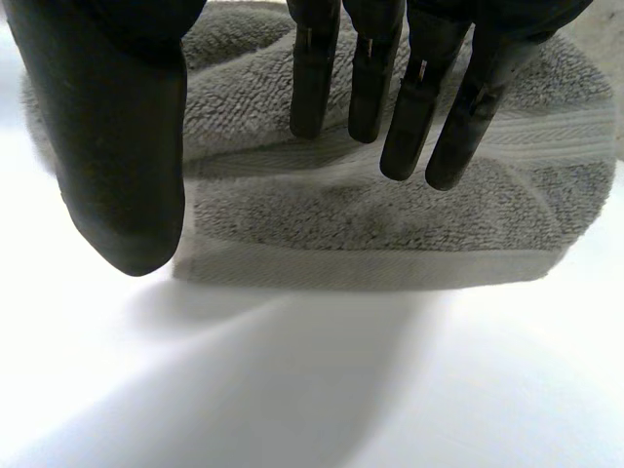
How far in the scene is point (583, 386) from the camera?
0.16 metres

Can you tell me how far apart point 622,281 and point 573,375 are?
10.5cm

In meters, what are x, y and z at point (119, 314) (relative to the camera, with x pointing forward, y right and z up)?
(0.150, -0.074, -0.033)

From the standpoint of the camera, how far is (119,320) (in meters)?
0.15

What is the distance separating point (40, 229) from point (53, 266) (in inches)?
0.94

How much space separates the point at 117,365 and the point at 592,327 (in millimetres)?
218

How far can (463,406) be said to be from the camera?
14.0 centimetres

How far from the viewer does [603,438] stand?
0.470 feet

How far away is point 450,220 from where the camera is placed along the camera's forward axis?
18.5 centimetres

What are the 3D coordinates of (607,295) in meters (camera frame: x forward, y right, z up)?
(0.214, 0.168, -0.037)

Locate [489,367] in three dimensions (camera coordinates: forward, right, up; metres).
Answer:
(0.153, 0.073, -0.055)

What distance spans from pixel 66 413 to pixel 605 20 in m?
0.73

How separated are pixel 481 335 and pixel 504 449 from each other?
0.04 metres

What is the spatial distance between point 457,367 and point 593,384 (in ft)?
0.22

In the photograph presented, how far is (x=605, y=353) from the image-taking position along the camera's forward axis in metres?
0.18

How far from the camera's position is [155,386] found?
13.3 centimetres

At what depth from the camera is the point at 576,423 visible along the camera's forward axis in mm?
145

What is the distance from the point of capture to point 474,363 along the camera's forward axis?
0.500 feet
